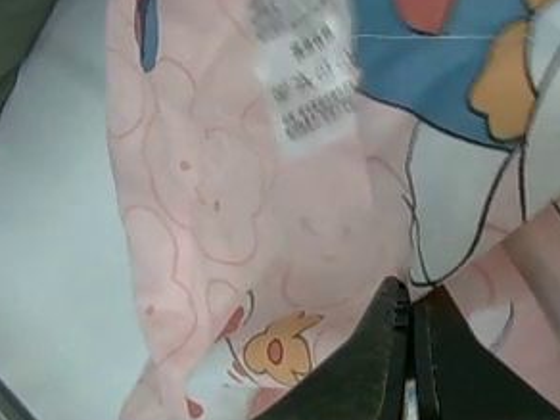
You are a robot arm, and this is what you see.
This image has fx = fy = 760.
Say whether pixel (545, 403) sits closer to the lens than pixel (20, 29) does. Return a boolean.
True

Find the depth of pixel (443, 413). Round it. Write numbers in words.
Eight centimetres.

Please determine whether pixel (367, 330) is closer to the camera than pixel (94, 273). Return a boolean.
True

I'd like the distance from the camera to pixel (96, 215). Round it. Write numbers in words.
Forty-two centimetres.

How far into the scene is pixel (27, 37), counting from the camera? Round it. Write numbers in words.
Forty-two centimetres.

